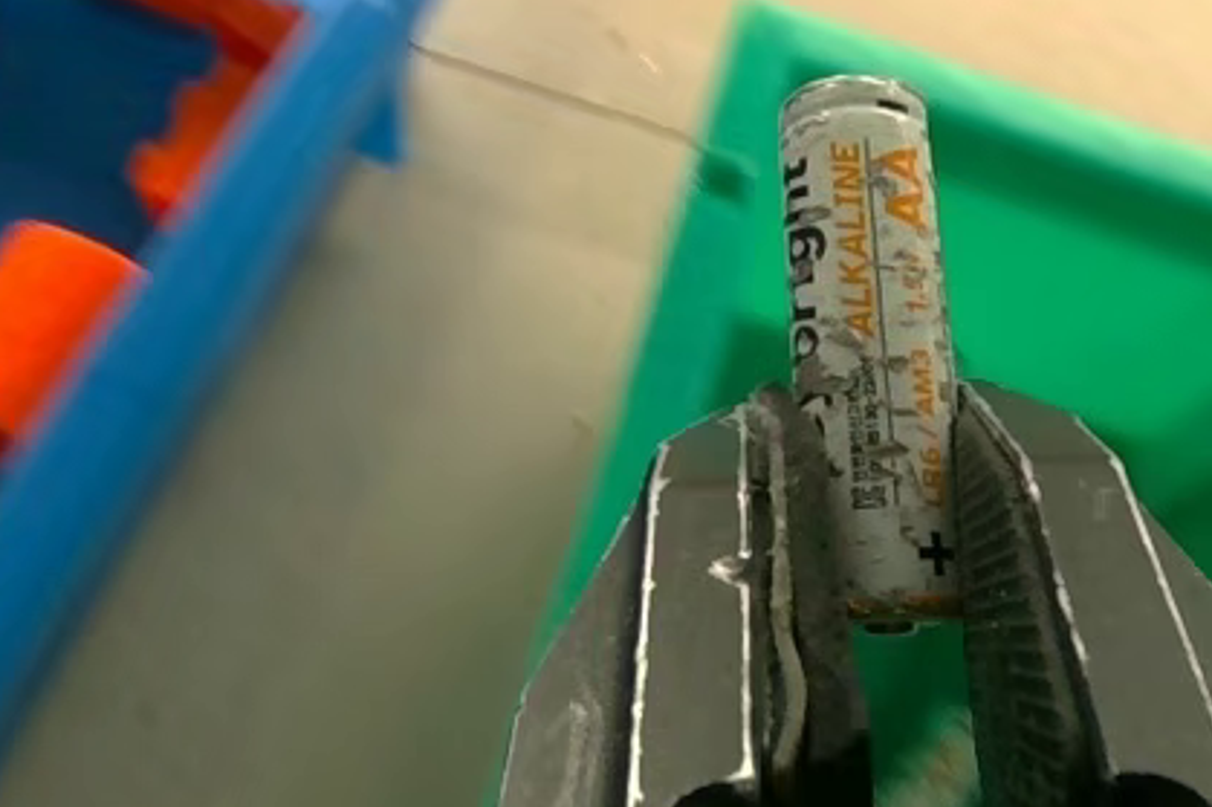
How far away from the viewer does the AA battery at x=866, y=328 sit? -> 9.5 cm.
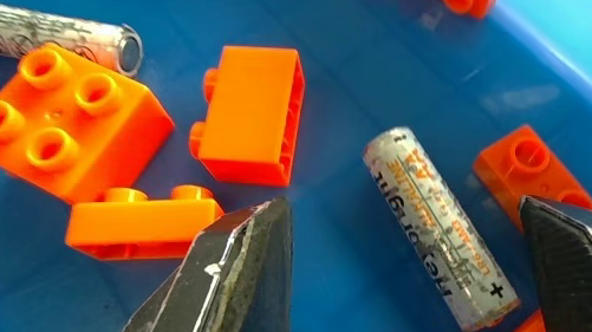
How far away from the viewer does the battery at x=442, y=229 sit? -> 10.7 cm.
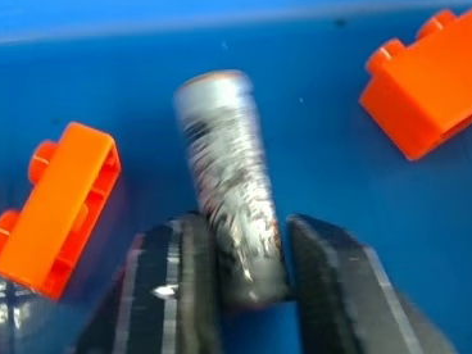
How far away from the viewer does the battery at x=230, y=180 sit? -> 9.3 cm.
